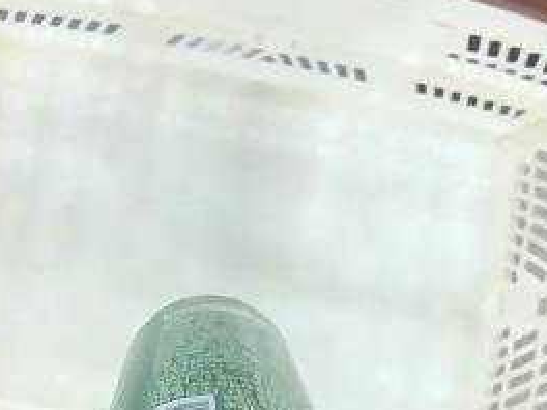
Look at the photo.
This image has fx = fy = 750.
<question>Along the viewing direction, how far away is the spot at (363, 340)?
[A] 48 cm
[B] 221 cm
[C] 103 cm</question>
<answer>A</answer>
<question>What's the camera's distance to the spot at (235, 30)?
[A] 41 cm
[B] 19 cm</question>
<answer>A</answer>
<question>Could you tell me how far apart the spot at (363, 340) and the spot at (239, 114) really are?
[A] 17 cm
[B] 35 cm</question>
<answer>A</answer>
